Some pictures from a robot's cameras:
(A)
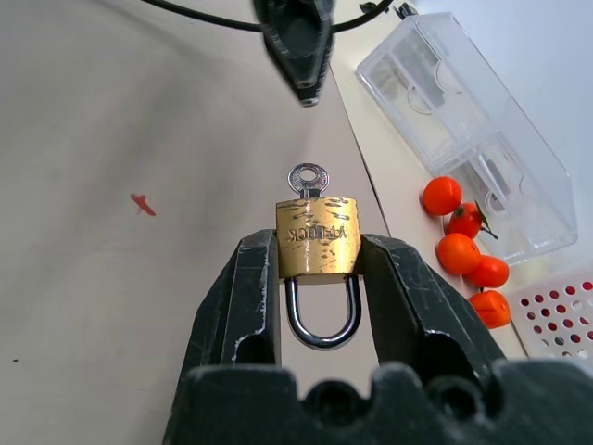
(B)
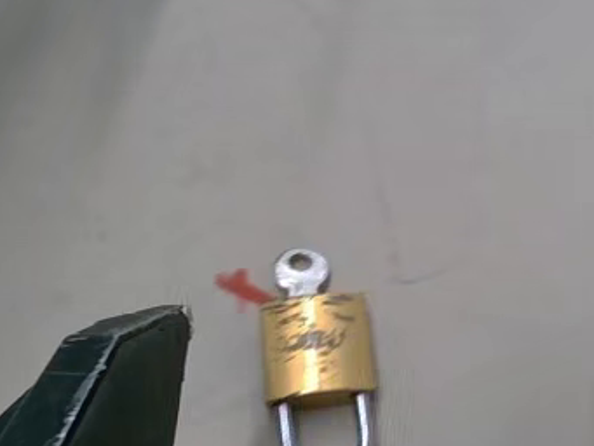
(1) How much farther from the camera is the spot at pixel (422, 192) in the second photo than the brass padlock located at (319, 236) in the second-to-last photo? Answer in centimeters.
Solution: 6.6 cm
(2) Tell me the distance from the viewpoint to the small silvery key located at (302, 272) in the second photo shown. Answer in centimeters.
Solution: 15.3 cm
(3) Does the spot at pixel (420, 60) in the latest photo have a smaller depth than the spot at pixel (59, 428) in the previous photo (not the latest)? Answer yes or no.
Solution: No
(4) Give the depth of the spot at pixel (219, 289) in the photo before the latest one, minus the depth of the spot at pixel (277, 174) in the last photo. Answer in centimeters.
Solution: -9.7 cm
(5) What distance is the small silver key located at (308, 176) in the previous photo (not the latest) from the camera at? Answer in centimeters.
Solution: 11.5 cm
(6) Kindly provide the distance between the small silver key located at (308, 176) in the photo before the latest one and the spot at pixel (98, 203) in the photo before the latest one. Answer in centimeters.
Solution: 11.4 cm
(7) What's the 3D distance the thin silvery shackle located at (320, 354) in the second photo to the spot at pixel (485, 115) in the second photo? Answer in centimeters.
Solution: 7.9 cm
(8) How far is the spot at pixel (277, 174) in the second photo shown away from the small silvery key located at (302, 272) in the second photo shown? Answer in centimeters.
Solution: 2.9 cm
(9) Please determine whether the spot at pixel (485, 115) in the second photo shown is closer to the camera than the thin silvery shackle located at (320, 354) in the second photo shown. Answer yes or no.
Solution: No
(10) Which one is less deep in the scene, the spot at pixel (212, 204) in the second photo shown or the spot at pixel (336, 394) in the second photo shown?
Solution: The spot at pixel (336, 394) in the second photo shown
